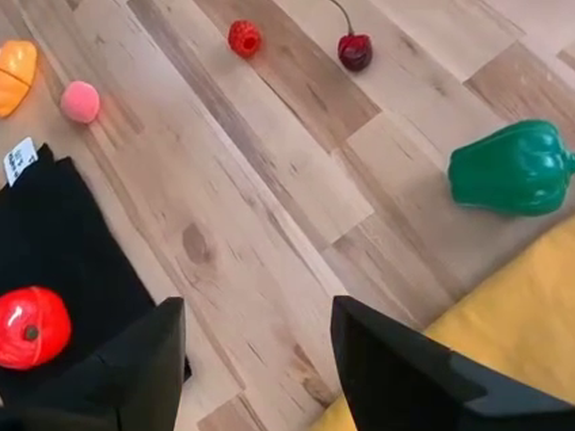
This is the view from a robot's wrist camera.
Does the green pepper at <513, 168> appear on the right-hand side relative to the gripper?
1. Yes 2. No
1
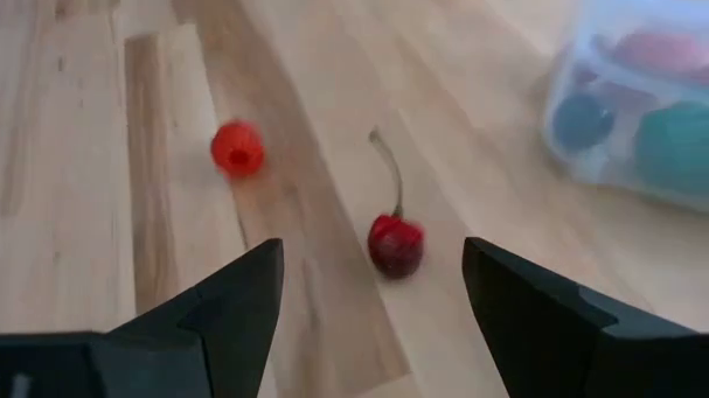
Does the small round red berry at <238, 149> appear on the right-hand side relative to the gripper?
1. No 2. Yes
1
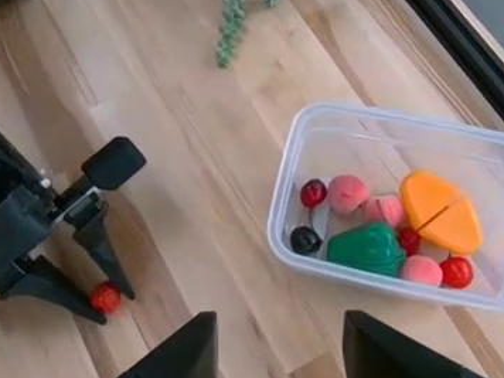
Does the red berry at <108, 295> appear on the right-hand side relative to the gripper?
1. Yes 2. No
2
